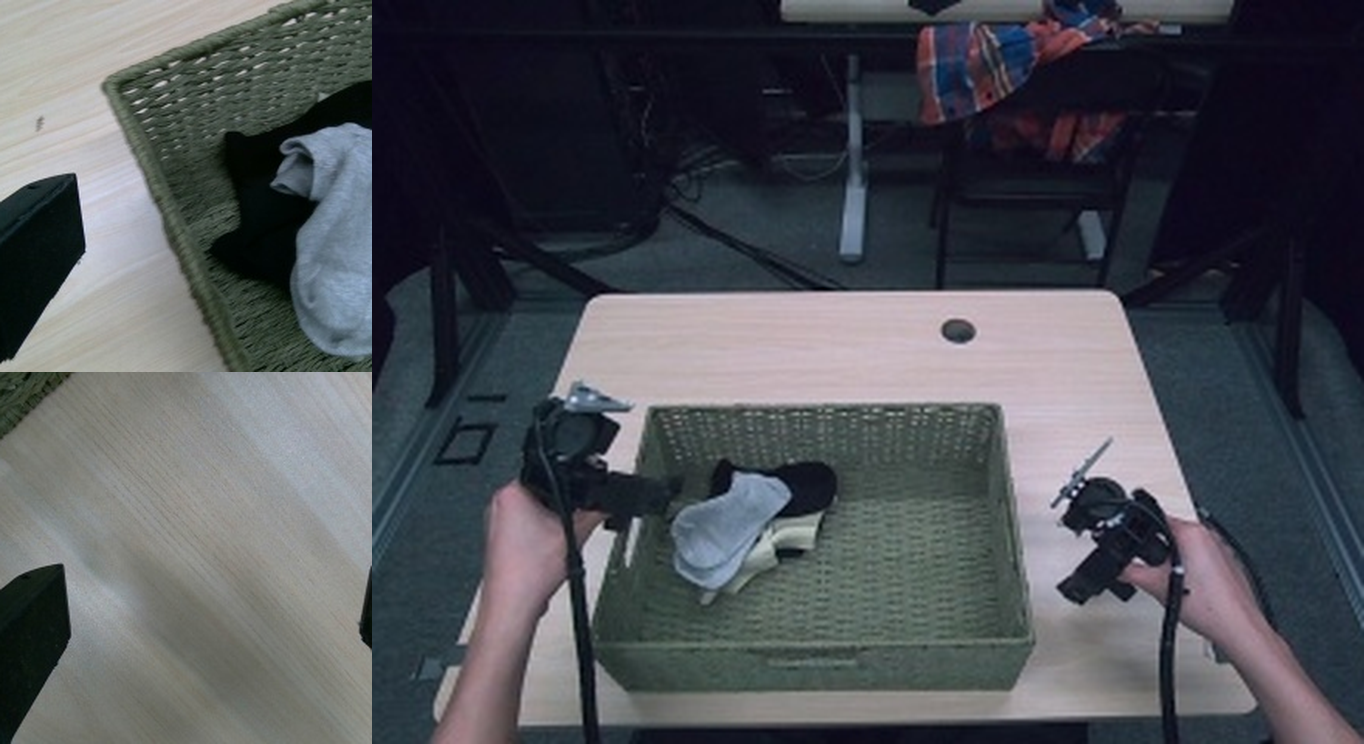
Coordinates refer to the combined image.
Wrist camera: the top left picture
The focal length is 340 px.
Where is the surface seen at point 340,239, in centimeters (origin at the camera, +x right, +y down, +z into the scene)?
(9.0, 3.1, 18.8)

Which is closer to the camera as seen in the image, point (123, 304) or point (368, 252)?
point (368, 252)

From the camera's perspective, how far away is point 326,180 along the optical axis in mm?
198

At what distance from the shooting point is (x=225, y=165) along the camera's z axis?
0.877 feet

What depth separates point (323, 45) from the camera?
0.21 metres

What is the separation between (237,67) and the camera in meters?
0.20

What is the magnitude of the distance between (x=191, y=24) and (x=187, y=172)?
16.6cm

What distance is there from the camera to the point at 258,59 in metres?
0.20

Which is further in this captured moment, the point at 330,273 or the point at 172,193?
the point at 172,193

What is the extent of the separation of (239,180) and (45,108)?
19.3 cm

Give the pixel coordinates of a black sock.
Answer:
[261, 201]

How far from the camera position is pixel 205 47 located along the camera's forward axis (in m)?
0.17

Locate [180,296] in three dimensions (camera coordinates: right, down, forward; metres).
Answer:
(-0.003, 0.081, 0.248)

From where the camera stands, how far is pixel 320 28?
194 millimetres

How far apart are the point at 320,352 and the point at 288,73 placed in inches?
7.45

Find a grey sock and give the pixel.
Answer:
(346, 256)

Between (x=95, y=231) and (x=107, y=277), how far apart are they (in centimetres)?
3.8

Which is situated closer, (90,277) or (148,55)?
(90,277)

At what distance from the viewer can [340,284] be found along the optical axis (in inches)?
7.41
